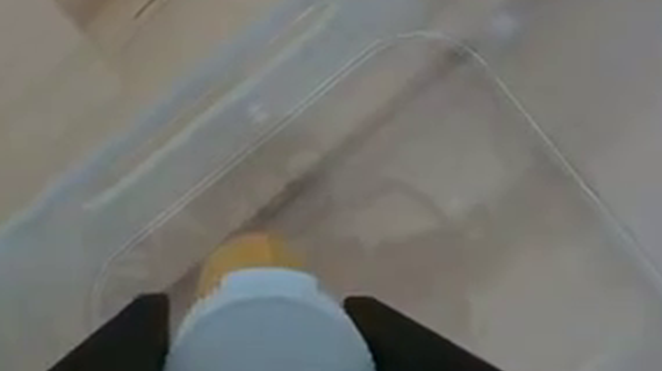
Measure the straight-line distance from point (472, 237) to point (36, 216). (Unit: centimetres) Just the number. 11.2
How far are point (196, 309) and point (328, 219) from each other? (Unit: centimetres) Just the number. 10.1
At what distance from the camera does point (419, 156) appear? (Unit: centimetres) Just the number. 19.7
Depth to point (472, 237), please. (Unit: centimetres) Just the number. 19.9
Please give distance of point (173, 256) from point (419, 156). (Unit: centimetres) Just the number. 6.7
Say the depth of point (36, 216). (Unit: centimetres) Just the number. 18.5
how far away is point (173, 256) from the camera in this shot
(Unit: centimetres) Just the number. 18.9
